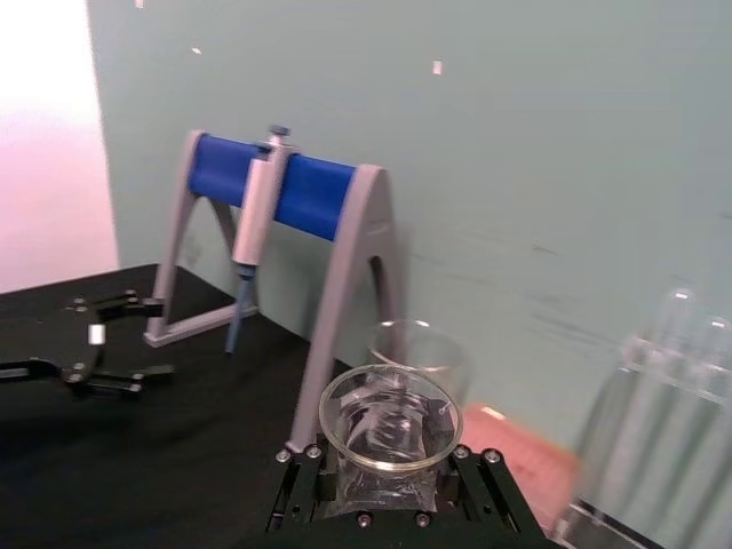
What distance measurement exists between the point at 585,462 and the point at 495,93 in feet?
1.078

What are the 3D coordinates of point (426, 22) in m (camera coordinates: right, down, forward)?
(0.058, -0.232, 0.411)

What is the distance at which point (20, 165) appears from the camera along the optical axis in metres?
0.871

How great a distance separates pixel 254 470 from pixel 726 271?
0.405 m

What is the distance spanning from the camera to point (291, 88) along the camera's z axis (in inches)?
21.54

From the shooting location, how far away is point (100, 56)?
0.881m

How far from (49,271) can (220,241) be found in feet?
1.669

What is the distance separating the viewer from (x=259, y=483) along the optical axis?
15.60 inches

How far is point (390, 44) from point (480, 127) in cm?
13.1

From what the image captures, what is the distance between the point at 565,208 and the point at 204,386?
16.53 inches

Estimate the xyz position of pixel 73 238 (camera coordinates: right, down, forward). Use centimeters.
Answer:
(-63.9, -8.0, 98.7)

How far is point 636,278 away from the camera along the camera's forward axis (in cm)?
34.3

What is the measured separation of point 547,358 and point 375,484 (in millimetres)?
315

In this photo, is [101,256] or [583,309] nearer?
[583,309]

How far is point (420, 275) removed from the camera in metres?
0.481

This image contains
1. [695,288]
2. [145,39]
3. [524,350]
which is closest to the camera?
[695,288]

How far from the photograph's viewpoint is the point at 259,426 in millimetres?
464

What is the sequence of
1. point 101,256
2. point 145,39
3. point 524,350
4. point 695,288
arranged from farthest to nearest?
point 101,256
point 145,39
point 524,350
point 695,288

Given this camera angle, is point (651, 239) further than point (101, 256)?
No

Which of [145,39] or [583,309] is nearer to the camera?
[583,309]

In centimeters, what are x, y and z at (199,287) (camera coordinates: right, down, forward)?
(-27.8, 2.2, 76.6)

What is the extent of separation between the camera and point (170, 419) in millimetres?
460

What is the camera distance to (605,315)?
36.4 centimetres
